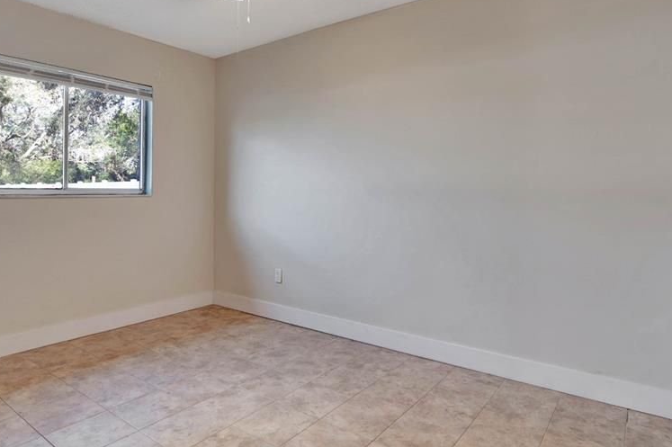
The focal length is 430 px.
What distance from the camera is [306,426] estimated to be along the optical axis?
220 cm

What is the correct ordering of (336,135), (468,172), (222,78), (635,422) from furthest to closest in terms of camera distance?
(222,78) > (336,135) > (468,172) > (635,422)

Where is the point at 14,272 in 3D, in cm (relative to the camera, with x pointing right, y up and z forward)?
(-227, -35, 299)

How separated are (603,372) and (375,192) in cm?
173

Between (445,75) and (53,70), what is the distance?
9.41ft

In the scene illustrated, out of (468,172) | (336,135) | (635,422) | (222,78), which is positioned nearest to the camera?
(635,422)

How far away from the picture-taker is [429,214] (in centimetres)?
301

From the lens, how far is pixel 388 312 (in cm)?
325

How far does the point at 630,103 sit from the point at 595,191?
0.48 metres

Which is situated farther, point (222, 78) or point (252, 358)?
point (222, 78)

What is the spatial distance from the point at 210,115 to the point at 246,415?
2971mm

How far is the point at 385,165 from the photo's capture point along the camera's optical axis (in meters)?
3.19

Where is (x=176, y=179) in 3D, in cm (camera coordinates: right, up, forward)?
(-150, 42, 400)

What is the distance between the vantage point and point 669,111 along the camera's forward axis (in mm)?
2232

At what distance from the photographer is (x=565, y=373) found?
2583 mm

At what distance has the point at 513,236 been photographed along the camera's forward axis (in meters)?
2.70

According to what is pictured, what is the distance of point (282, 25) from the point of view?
3.40m

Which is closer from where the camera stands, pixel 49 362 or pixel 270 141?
pixel 49 362

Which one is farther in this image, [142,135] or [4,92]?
[142,135]

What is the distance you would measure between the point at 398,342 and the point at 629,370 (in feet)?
4.43

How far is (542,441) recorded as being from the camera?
212 cm

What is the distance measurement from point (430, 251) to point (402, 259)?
23 cm

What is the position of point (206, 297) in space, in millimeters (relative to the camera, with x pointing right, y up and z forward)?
(-1299, -728, 4334)
